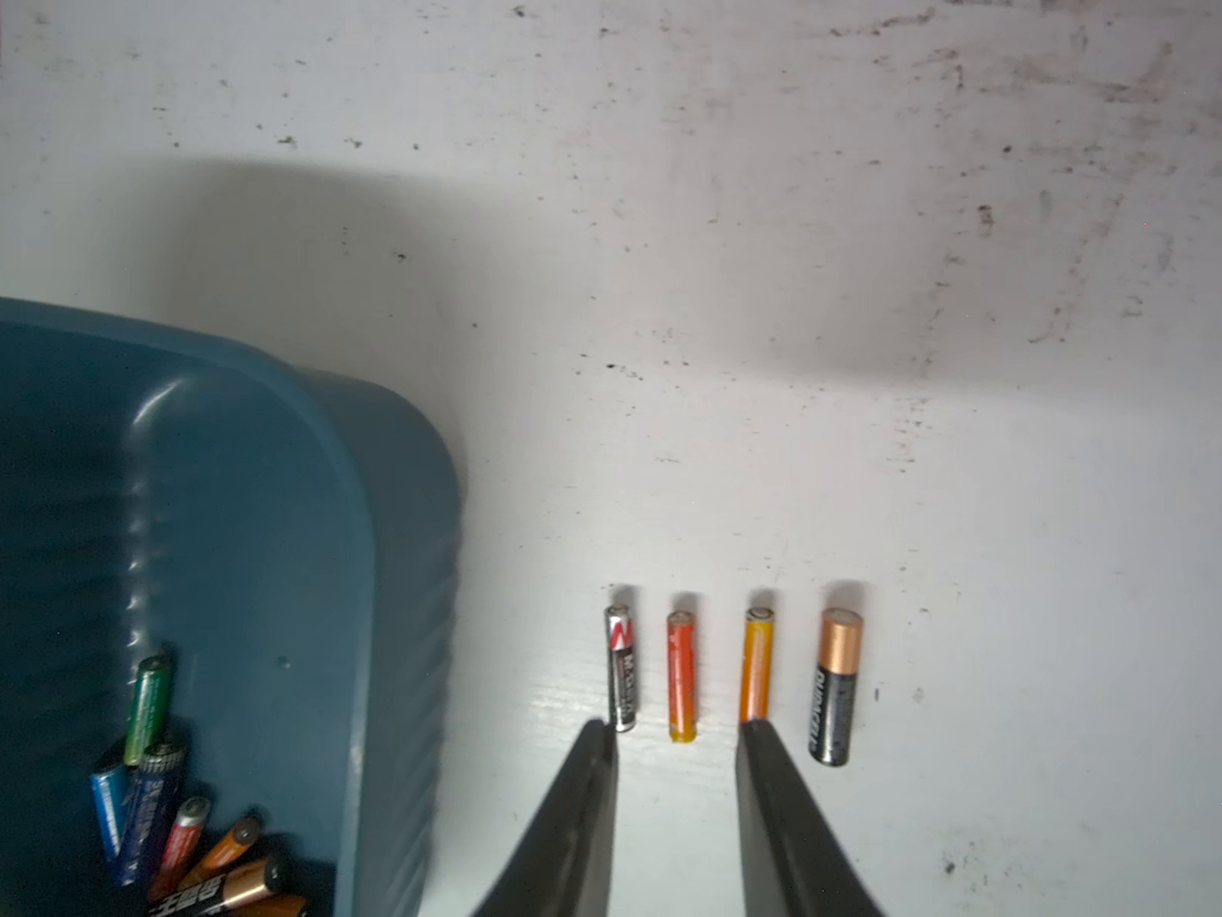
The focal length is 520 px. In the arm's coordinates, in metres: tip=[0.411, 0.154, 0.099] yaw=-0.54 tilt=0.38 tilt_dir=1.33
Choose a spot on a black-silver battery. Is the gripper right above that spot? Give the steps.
Black-silver battery: pixel (619, 616)
Going straight down, the gripper lands at: (695, 581)
Gap right in the image ≈ -0.026 m
Gap up in the image ≈ -0.011 m
Image right, in the arm's axes = (cos(yaw), sin(yaw)) = (cos(-0.54), sin(-0.54)) = (0.858, -0.514)
Image up, in the arm's axes = (-sin(yaw), cos(yaw)) = (0.514, 0.858)
Move = gap right × image right + gap up × image up = -0.026 × (0.858, -0.514) + (-0.011) × (0.514, 0.858) = (-0.028, 0.004) m
Target = tip + move = (0.411, 0.154) + (-0.028, 0.004) = (0.383, 0.158) m
Length of the move = √((-0.028)² + 0.004²) = 0.028 m
Lined up (within 0.02 m)? 0.028 ≥ 0.02, so no
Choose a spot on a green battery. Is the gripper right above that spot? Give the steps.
Green battery: pixel (156, 670)
Going straight down, the gripper lands at: (695, 581)
Gap right in the image ≈ -0.217 m
Gap up in the image ≈ -0.042 m
Image right, in the arm's axes = (cos(yaw), sin(yaw)) = (cos(-0.54), sin(-0.54)) = (0.858, -0.514)
Image up, in the arm's axes = (-sin(yaw), cos(yaw)) = (0.514, 0.858)
Move = gap right × image right + gap up × image up = -0.217 × (0.858, -0.514) + (-0.042) × (0.514, 0.858) = (-0.208, 0.076) m
Target = tip + move = (0.411, 0.154) + (-0.208, 0.076) = (0.203, 0.230) m
Length of the move = √((-0.208)² + 0.076²) = 0.221 m
Lined up (within 0.02 m)? 0.221 ≥ 0.02, so no
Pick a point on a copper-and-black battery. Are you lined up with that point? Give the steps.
Copper-and-black battery: pixel (833, 698)
Going straight down, the gripper lands at: (695, 581)
Gap right in the image ≈ 0.047 m
Gap up in the image ≈ -0.032 m
Image right, in the arm's axes = (cos(yaw), sin(yaw)) = (cos(-0.54), sin(-0.54)) = (0.858, -0.514)
Image up, in the arm's axes = (-sin(yaw), cos(yaw)) = (0.514, 0.858)
Move = gap right × image right + gap up × image up = 0.047 × (0.858, -0.514) + (-0.032) × (0.514, 0.858) = (0.024, -0.052) m
Target = tip + move = (0.411, 0.154) + (0.024, -0.052) = (0.435, 0.102) m
Length of the move = √(0.024² + (-0.052)²) = 0.057 m
Lined up (within 0.02 m)? 0.057 ≥ 0.02, so no
